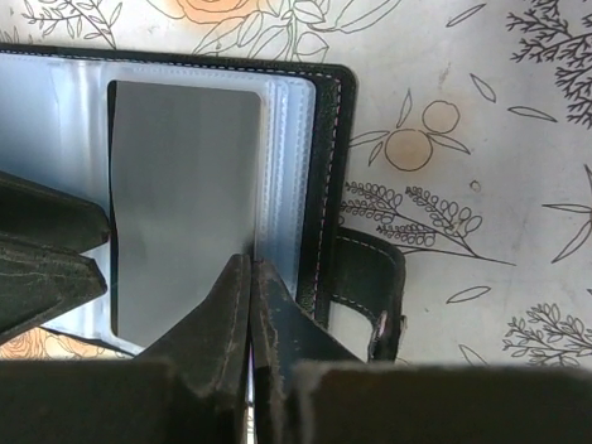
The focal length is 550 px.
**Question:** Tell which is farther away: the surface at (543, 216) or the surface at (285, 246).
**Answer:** The surface at (285, 246).

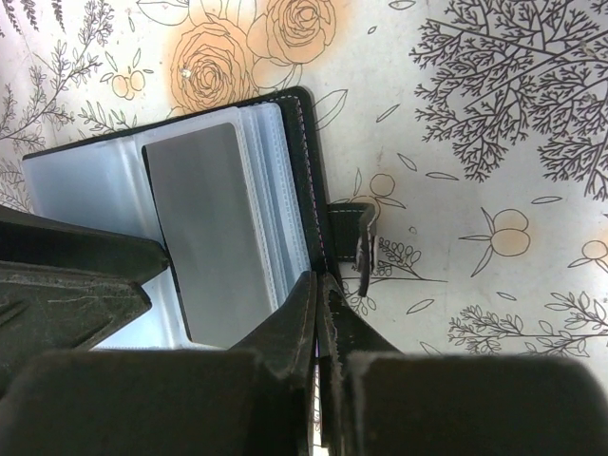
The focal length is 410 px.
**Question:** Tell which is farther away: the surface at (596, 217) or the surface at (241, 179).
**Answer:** The surface at (241, 179).

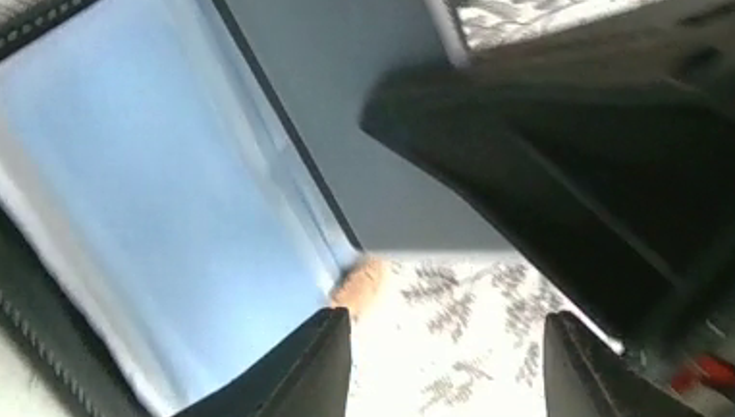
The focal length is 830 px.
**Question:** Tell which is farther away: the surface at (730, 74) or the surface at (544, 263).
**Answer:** The surface at (544, 263).

